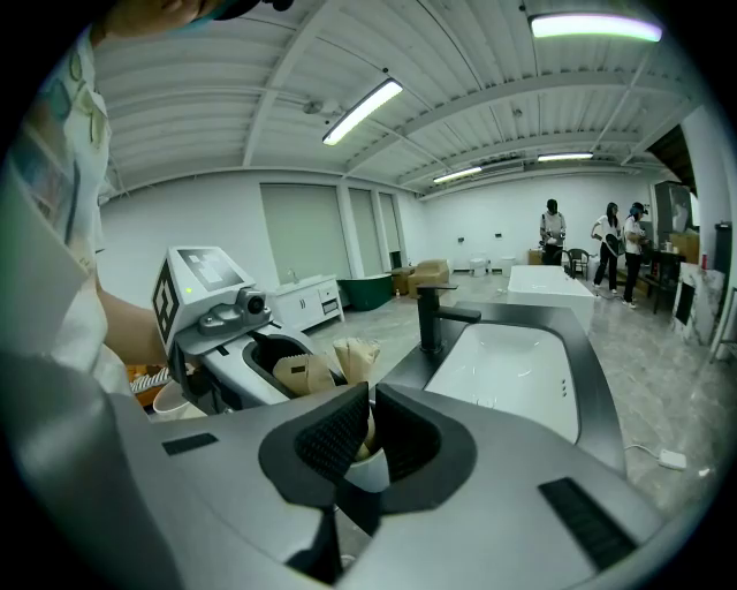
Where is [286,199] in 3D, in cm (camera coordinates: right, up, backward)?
(-160.0, 184.7, -283.1)

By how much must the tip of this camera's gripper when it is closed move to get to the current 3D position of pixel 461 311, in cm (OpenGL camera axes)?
(21.4, 2.2, -26.9)

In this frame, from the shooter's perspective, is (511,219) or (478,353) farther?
(511,219)

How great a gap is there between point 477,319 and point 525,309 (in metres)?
0.443

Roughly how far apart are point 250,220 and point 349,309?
2.595 m

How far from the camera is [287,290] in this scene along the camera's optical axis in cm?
247.6

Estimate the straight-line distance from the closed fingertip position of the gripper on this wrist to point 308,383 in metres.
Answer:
0.039

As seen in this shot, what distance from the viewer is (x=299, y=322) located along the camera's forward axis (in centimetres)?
267.3

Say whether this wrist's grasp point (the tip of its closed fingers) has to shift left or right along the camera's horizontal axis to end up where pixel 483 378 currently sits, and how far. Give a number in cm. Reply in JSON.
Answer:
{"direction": "right", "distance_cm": 31.6}

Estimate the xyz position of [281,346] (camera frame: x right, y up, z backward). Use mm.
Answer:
(-91, -49, -162)

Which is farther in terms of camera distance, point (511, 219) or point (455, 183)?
point (455, 183)

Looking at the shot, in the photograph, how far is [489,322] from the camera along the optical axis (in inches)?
21.67

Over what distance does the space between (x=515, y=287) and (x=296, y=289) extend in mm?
2794

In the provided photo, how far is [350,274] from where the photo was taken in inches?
156.91

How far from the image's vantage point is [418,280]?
136.40 inches

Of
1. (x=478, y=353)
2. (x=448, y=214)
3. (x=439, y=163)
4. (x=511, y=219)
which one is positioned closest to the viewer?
(x=478, y=353)

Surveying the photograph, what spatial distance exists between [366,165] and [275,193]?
2.002 m

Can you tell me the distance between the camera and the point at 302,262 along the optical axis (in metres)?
3.200

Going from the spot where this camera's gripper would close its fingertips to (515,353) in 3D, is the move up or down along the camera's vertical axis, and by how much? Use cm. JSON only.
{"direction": "down", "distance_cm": 11.7}

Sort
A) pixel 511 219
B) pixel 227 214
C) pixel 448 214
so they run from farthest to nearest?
pixel 448 214 > pixel 511 219 > pixel 227 214

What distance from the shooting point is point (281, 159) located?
2344 millimetres

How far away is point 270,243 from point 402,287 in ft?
9.157

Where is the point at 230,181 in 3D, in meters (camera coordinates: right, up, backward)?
(-2.294, 1.908, -2.065)

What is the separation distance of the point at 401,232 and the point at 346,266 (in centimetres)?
205.5

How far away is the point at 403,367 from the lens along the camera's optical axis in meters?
0.428

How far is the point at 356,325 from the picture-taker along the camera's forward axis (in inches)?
115.69
